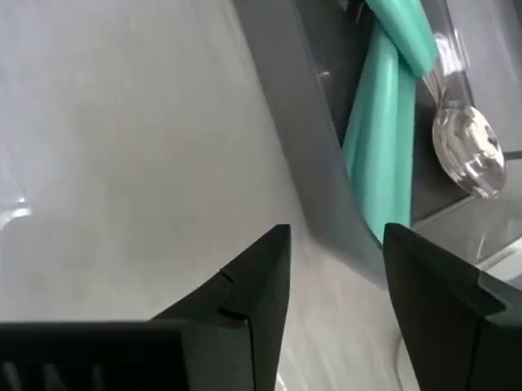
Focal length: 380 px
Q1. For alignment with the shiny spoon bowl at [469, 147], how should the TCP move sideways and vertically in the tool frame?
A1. 7 centimetres right, 0 centimetres up

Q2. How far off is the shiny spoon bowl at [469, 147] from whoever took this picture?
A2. 20 centimetres

